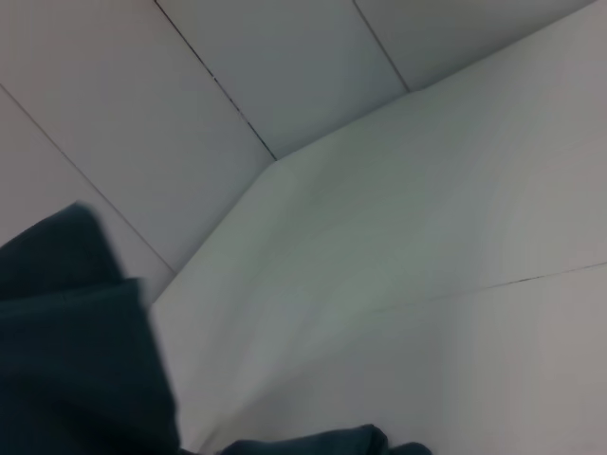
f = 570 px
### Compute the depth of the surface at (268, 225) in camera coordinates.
about 95.1 cm

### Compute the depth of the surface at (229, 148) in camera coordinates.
about 122.7 cm

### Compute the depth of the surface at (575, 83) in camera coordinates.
about 65.2 cm

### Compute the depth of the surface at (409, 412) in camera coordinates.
about 40.6 cm

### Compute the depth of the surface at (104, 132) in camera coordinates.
about 102.6 cm

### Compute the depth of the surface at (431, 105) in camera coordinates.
about 91.0 cm

